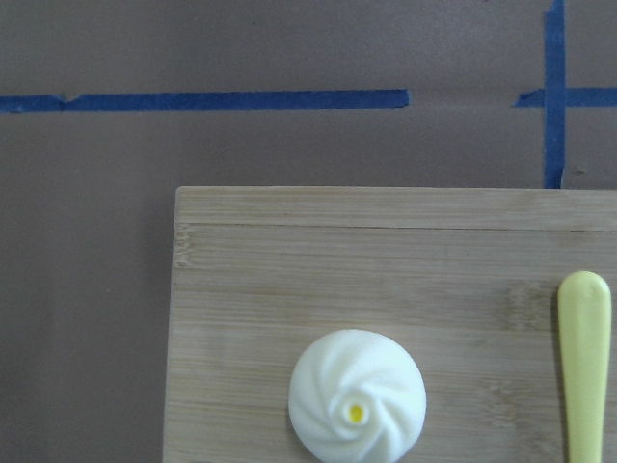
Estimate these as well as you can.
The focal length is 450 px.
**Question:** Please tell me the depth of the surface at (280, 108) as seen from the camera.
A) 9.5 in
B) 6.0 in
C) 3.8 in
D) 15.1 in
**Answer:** A

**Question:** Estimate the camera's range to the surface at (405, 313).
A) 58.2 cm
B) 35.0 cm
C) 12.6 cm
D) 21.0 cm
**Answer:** D

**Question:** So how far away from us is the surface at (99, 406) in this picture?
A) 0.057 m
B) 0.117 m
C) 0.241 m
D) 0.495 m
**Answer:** C

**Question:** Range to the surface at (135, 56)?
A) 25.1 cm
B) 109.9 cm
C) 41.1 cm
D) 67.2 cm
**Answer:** A

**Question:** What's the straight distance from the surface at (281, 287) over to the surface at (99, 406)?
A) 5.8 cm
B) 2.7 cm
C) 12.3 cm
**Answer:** C

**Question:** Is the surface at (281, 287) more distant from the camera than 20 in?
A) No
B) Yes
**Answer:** A

